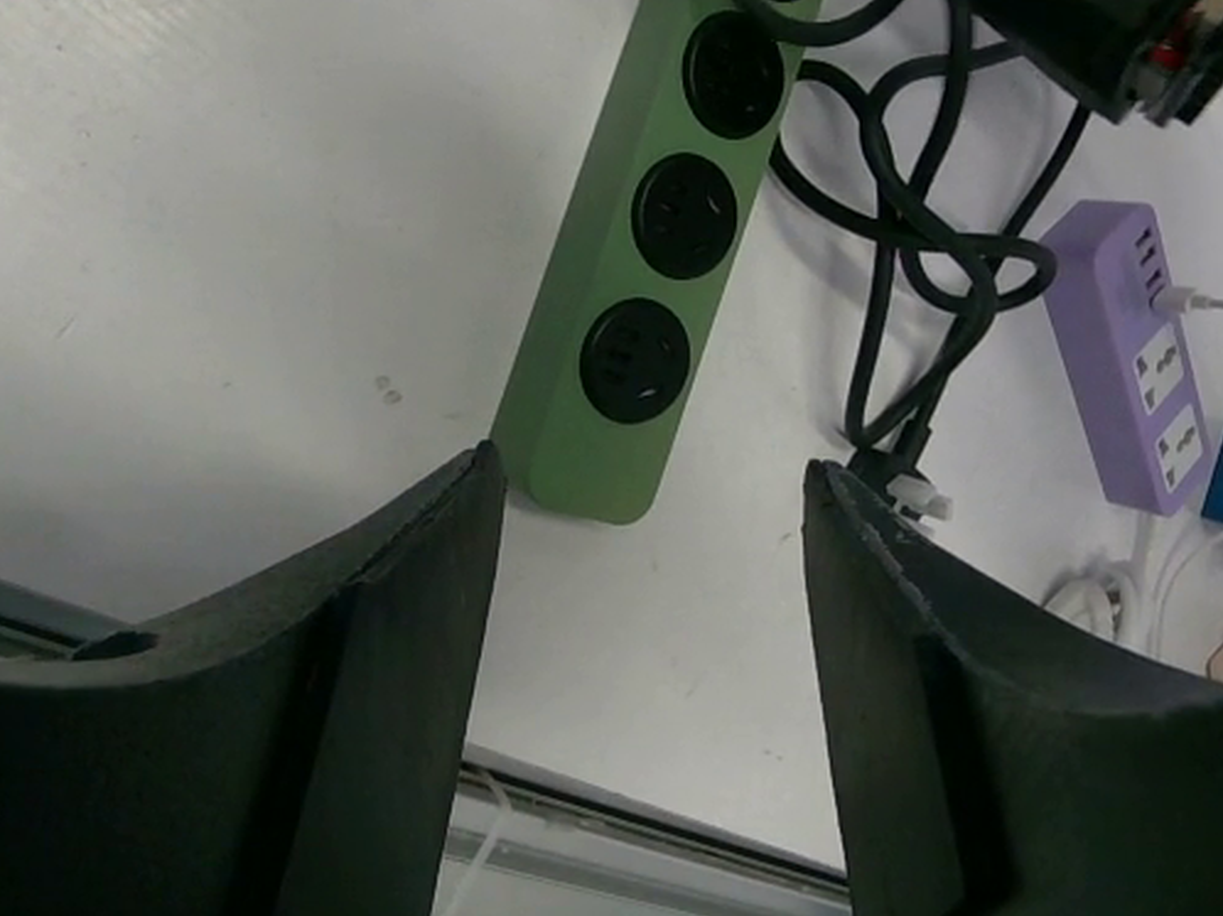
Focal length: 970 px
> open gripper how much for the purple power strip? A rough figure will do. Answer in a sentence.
Edge to edge, the purple power strip spans 6 cm.
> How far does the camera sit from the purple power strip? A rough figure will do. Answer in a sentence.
The camera sees the purple power strip at a depth of 43 cm.
